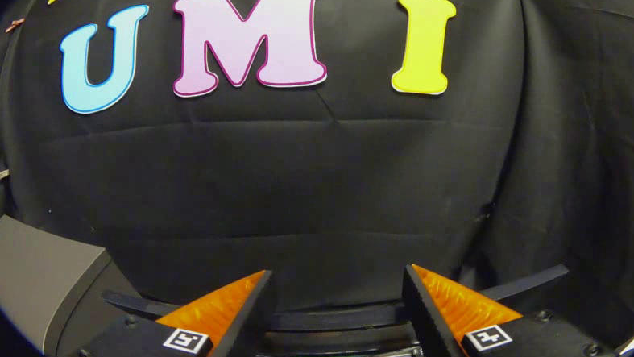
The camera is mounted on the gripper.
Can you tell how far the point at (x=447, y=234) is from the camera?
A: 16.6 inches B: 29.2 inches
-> B: 29.2 inches
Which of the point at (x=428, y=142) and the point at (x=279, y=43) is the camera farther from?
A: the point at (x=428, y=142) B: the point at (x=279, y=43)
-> A: the point at (x=428, y=142)
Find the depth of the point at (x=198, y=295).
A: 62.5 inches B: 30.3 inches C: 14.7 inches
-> B: 30.3 inches
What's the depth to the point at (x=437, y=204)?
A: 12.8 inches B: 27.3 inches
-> B: 27.3 inches
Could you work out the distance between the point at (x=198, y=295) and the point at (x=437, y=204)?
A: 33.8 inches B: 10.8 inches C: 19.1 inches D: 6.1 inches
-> A: 33.8 inches
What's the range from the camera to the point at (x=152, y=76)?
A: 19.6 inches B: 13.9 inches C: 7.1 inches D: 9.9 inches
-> A: 19.6 inches
